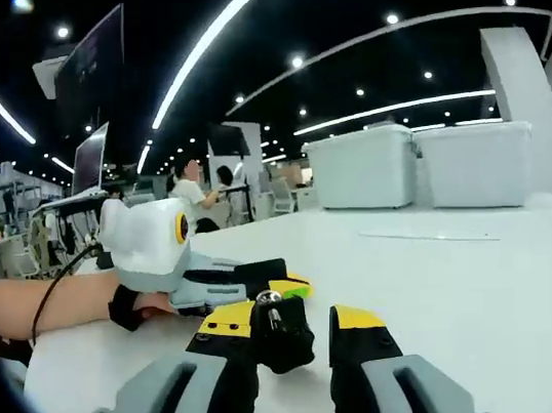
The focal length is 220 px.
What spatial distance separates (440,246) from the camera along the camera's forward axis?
26.4 cm

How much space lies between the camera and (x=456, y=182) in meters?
0.466

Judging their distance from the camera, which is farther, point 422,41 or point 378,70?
point 378,70

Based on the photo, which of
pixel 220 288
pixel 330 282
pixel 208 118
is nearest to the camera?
pixel 220 288

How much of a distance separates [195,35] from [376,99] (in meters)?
4.004

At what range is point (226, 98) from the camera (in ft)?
13.168

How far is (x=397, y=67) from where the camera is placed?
9.439 ft

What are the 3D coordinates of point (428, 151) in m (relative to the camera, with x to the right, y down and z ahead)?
(0.444, -0.163, 0.508)

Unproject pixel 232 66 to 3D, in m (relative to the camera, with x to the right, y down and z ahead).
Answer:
(-0.778, -2.294, 2.983)

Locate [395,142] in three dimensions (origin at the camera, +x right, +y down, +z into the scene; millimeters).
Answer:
(374, -202, 590)

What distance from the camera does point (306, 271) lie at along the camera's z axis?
11.57 inches

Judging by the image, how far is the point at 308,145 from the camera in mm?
843

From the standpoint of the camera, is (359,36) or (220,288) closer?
(220,288)

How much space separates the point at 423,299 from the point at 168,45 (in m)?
3.276

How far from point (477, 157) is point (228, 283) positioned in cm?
65.6

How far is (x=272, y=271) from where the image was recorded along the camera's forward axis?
0.197m

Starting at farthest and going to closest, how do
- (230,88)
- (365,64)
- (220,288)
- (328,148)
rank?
(230,88), (365,64), (328,148), (220,288)

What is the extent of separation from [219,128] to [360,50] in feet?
8.701

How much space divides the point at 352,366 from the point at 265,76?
4.119m

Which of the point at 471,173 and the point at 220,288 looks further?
the point at 471,173

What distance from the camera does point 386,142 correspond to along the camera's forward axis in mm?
601

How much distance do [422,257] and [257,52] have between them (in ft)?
11.484

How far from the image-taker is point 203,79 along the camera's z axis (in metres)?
3.193
